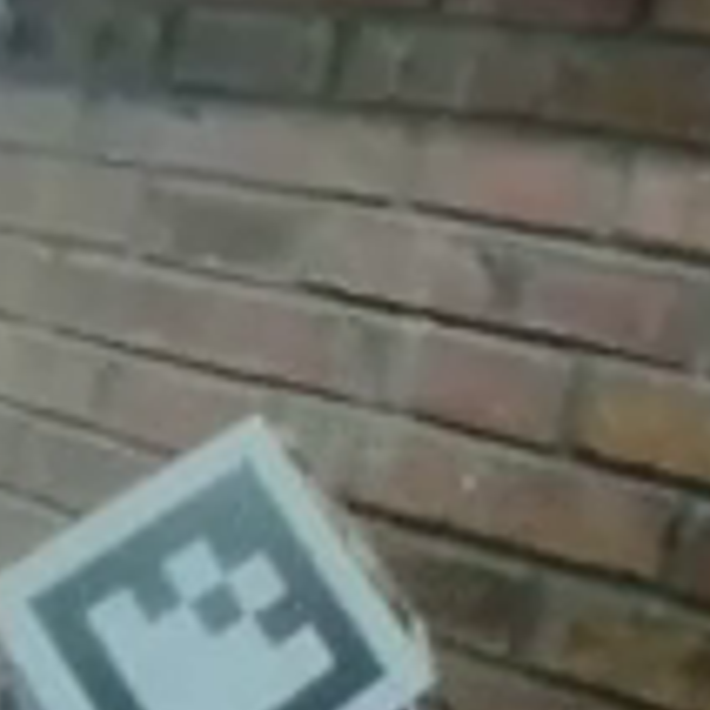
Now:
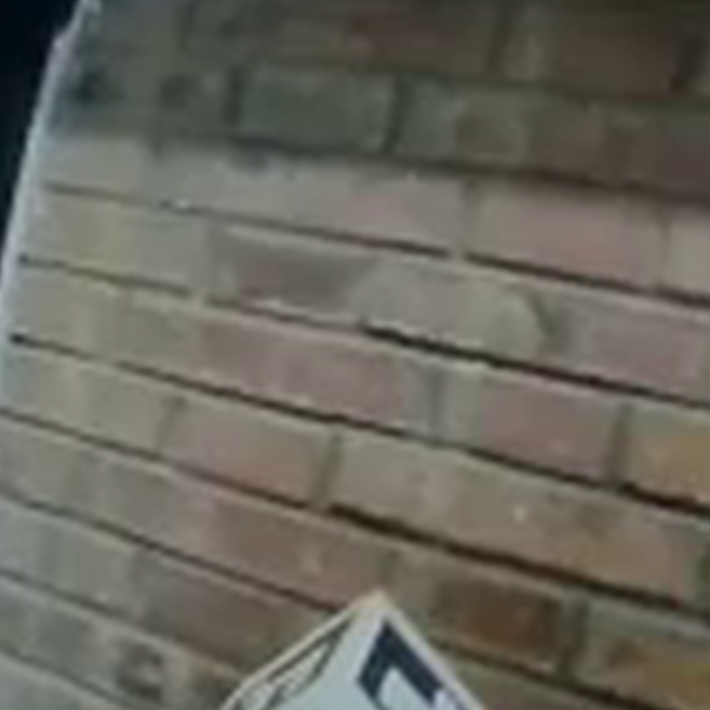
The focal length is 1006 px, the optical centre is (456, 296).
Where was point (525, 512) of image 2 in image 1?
[474, 480]
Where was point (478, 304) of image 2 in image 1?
[424, 257]
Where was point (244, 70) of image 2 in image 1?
[178, 13]
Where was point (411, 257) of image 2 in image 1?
[353, 208]
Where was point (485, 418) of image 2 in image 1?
[432, 379]
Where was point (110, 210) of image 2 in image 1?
[42, 166]
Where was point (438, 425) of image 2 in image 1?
[383, 387]
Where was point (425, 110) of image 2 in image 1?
[367, 50]
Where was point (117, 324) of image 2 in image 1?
[50, 285]
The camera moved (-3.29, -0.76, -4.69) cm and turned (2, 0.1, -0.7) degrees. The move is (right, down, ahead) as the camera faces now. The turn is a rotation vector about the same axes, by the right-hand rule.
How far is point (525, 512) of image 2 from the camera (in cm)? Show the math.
Same point in image 1: (474, 480)
Lens distortion: small
With the camera's turn undone = (474, 480) rotated by (-2, -0.1, 0.7) degrees = (470, 517)
Shift in x = 470 − 525 = -55 px
Pixels from centre = 470 − 456 = 14 px
Depth = (focal length × move right − pixels from centre × move ahead) ÷ shift = (1006 × (-3.29) − 14 × (-4.69)) ÷ (-55) = (-3309.74 − (-65.66)) ÷ (-55) = -3244.08 ÷ (-55) = 59.0 cm
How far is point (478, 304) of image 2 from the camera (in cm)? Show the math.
Same point in image 1: (424, 257)
Lens distortion: small
With the camera's turn undone = (424, 257) rotated by (-2, -0.1, 0.7) degrees = (423, 292)
Shift in x = 423 − 478 = -55 px
Pixels from centre = 423 − 456 = -33 px
Depth = (focal length × move right − pixels from centre × move ahead) ÷ shift = (1006 × (-3.29) − (-33) × (-4.69)) ÷ (-55) = (-3309.74 − 154.77) ÷ (-55) = -3464.51 ÷ (-55) = 63.0 cm
